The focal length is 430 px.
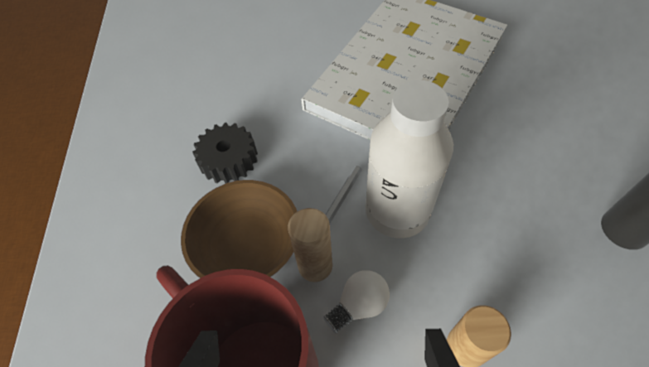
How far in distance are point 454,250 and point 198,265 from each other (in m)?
0.183

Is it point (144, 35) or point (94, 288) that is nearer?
point (94, 288)

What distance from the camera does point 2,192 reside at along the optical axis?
1.287 m

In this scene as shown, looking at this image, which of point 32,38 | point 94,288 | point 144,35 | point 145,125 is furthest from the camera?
point 32,38

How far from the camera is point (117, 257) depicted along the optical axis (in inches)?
12.81

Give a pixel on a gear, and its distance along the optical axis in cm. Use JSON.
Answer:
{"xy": [229, 160], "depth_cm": 34.5}

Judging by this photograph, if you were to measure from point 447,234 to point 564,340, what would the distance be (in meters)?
0.101

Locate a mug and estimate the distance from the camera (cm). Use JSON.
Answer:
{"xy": [239, 325], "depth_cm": 28.4}

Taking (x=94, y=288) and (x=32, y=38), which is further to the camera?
(x=32, y=38)

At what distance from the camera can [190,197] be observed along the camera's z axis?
13.79 inches

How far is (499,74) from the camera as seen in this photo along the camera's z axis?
1.336ft

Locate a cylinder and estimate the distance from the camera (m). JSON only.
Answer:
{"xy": [312, 243], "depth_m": 0.253}

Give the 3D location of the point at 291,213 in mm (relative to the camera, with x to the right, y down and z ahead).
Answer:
(-24, 22, 315)

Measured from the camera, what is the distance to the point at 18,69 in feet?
5.146

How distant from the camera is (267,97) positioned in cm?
40.5

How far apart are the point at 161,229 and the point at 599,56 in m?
0.431

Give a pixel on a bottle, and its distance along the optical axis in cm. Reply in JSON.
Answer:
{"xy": [409, 160], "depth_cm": 24.6}

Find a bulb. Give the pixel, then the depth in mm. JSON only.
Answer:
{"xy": [359, 299], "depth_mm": 272}

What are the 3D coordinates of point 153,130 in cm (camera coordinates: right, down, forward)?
(-15.3, -4.7, 38.9)

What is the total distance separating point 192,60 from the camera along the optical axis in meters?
0.436

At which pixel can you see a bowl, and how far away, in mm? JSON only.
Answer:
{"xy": [239, 229], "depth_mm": 328}

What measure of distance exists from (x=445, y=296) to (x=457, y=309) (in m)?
0.011

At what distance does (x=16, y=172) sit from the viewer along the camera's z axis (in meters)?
1.324
